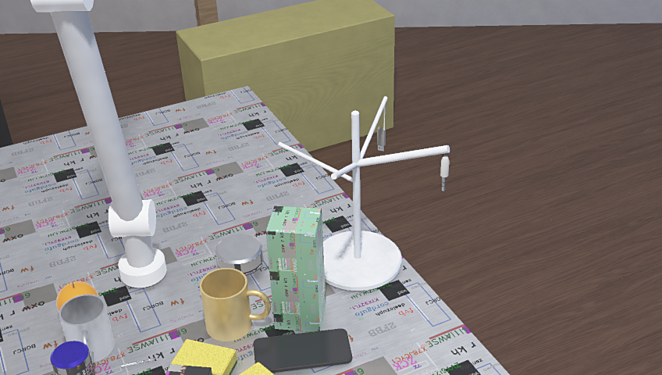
- What's the distance to the sponge at (207, 357) from the camera position? (in m)
- 1.30 meters
- What's the depth of point (213, 346) in this frame? (in m)
- 1.32 meters
- Could you estimate how far the mug at (90, 330) is from the camera? (in m)
- 1.31 meters
- Checking: how far is the box at (297, 268) from my camera right now? (in m)
- 1.31 meters
- Judging from the image, how far is point (403, 201) from the sponge at (207, 357)? (in m)
- 1.59 meters
- What distance is point (403, 201) from the camera at? (in m)
- 2.82 meters
- How far away from the viewer does point (409, 176) sit? (in m)
- 2.95 meters
